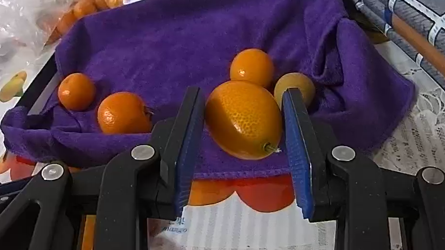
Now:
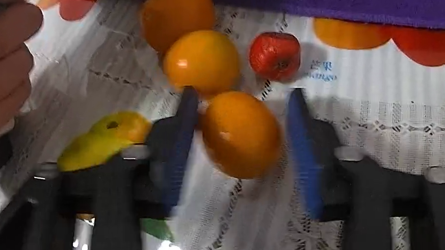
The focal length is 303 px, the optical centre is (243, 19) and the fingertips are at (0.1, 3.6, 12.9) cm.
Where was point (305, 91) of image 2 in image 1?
[162, 242]
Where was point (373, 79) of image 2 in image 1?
[216, 229]
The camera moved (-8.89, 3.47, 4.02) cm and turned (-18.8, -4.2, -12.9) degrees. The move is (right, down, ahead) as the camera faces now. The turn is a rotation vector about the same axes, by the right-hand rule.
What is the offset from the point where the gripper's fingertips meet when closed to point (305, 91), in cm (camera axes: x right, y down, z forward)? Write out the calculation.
Same point in image 1: (162, 242)
Lens distortion: too large to triangulate
Depth by eye ~ 14.0 cm
Right of the camera ~ 3.0 cm
Down from the camera ~ 3.4 cm
From the fingertips = (right, down, depth) - fingertips = (3.0, 3.4, 14.0) - (0.1, 3.6, 12.9) = (2.9, -0.2, 1.1) cm
Between the fingers? maybe
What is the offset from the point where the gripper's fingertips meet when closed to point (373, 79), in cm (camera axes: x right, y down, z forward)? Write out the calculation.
Same point in image 1: (216, 229)
Lens distortion: too large to triangulate
Depth by eye ~ 13.6 cm
Right of the camera ~ 6.3 cm
Down from the camera ~ 2.9 cm
From the fingertips = (right, down, depth) - fingertips = (6.3, 2.9, 13.6) - (0.1, 3.6, 12.9) = (6.2, -0.7, 0.7) cm
Between the fingers? no
